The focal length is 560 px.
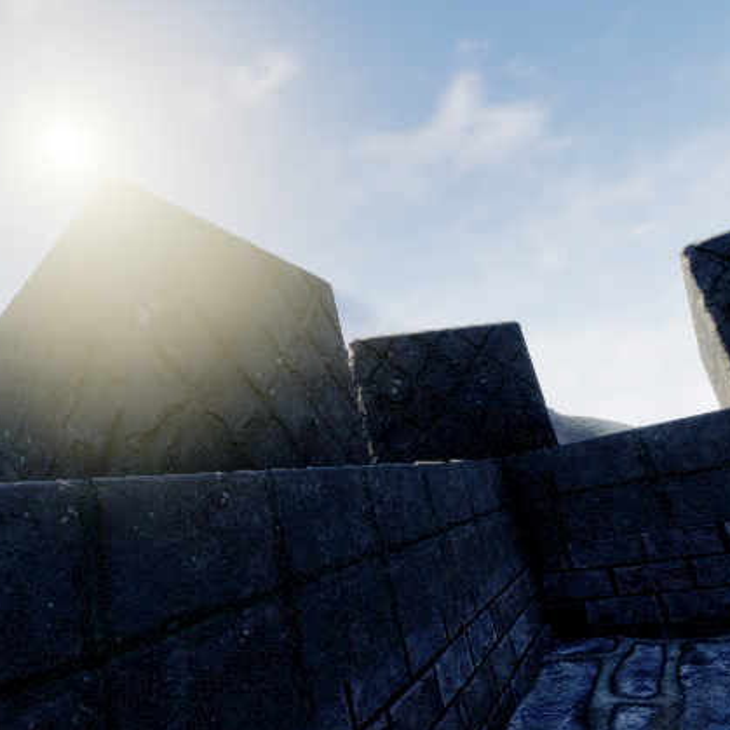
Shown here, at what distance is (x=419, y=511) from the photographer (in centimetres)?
215

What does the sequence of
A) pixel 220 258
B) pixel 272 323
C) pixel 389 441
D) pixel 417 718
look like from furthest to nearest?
pixel 389 441 → pixel 272 323 → pixel 220 258 → pixel 417 718

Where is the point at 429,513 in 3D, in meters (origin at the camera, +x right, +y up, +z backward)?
(0.24, -0.58, -2.24)

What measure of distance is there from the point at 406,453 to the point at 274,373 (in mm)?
1834

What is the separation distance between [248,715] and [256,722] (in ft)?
0.10

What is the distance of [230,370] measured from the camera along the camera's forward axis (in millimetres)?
1825

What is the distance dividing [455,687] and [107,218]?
1914mm

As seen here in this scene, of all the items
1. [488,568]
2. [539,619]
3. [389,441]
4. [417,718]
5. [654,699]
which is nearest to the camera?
[417,718]

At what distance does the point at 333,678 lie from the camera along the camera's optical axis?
137cm

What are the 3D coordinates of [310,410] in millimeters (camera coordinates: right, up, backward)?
(-227, -179, -2217)

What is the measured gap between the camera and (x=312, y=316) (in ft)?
8.14

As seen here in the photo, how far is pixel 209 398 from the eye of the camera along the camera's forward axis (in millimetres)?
1688

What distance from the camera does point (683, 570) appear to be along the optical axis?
3110mm

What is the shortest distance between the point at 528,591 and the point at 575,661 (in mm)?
380

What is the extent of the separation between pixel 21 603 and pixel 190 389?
901 mm

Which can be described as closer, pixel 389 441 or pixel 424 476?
pixel 424 476

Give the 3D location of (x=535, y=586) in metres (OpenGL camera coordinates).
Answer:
(0.94, -1.25, -3.34)

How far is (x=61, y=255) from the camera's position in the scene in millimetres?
1647

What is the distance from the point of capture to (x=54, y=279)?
165 centimetres

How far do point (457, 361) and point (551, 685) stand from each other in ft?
6.64

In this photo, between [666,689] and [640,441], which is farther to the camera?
[640,441]

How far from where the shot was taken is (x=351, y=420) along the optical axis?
2.51 meters

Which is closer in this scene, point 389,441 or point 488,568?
point 488,568
